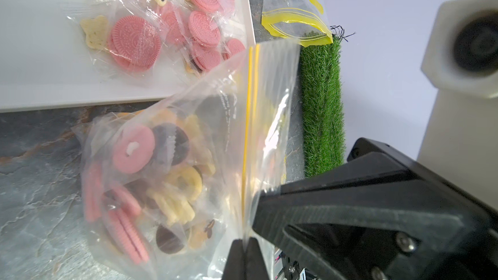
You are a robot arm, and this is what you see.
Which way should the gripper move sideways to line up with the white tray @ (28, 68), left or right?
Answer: Left.
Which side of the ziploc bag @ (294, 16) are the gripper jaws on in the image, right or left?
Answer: Left.
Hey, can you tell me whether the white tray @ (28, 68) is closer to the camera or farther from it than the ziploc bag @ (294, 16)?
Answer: Closer.
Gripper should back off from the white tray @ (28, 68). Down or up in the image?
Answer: Down.
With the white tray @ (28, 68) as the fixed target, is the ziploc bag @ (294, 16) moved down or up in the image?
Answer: Down.
